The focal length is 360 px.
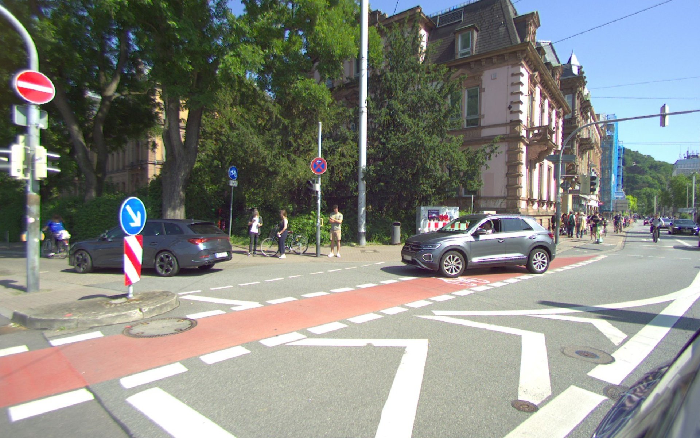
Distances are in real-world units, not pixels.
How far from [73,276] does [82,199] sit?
12.4 meters

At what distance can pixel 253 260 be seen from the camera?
13032 millimetres

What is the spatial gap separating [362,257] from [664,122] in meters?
14.6

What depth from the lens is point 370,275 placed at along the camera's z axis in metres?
9.31

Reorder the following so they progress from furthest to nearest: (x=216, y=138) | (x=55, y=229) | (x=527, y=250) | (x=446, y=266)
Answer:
1. (x=216, y=138)
2. (x=55, y=229)
3. (x=527, y=250)
4. (x=446, y=266)

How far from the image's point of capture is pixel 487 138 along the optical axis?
20494 mm

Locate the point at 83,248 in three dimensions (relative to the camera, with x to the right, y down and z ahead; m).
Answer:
(-7.05, 0.88, 9.74)

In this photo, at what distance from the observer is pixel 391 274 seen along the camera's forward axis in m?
9.39

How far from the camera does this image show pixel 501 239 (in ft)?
30.1

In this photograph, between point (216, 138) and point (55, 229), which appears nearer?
point (55, 229)

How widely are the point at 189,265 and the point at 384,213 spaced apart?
11.2 metres

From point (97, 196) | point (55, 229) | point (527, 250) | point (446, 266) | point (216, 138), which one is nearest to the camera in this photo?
point (446, 266)

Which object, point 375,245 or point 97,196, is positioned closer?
point 375,245

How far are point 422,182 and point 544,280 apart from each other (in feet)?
25.9

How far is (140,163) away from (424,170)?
3806cm

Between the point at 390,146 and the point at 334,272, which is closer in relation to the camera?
the point at 334,272

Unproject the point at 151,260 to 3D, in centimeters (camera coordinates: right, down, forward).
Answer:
(-493, 112, 922)

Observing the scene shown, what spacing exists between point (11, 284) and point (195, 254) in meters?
3.98

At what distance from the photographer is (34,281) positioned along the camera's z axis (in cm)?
874

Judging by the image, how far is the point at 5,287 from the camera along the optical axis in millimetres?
7900

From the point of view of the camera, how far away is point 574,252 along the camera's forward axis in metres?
14.8

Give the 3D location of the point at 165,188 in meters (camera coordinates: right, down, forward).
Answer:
(-8.08, -1.13, 16.28)

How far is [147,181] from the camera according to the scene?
18.9 m
